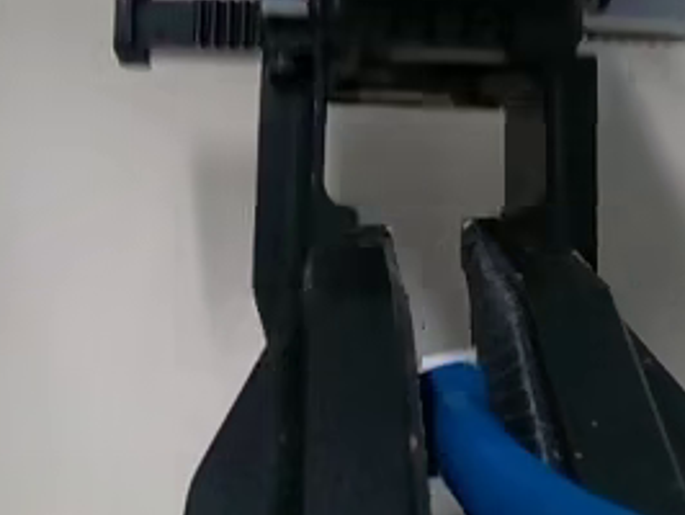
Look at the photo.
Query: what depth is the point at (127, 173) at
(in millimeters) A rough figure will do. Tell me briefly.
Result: 208 millimeters from the camera.
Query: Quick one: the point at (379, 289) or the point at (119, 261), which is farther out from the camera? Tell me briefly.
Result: The point at (119, 261), by depth.
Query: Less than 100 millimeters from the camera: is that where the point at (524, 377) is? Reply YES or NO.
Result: YES
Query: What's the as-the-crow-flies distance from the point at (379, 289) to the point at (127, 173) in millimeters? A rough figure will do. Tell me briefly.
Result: About 136 millimeters.
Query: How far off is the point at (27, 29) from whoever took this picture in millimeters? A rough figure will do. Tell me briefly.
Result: Somewhere near 230 millimeters.
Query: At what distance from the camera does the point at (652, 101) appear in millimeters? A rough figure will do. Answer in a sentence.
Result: It's about 221 millimeters away.
